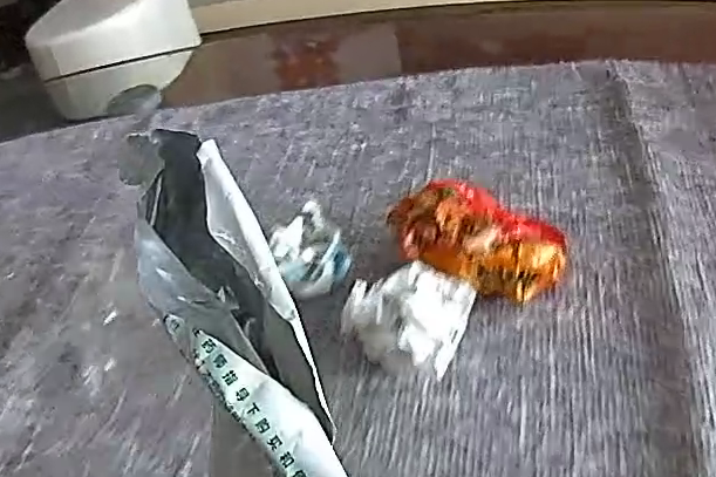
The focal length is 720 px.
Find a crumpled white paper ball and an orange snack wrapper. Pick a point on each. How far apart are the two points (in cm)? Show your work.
Crumpled white paper ball: pixel (407, 320), depth ≈ 25.7 cm
Orange snack wrapper: pixel (483, 238), depth ≈ 27.3 cm
Gap across the image ≈ 4.5 cm
Depth gap = 27.3 - 25.7 = 1.6 cm
Straight-line distance = sqrt(gap across the image^2 + depth gap^2) = sqrt(4.5^2 + 1.6^2) = 4.8 cm
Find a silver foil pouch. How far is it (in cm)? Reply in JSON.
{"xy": [231, 302], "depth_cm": 12.6}
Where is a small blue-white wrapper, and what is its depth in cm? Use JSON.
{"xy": [313, 256], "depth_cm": 31.1}
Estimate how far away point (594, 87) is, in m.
0.390
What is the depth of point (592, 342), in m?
0.270
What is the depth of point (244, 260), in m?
0.128
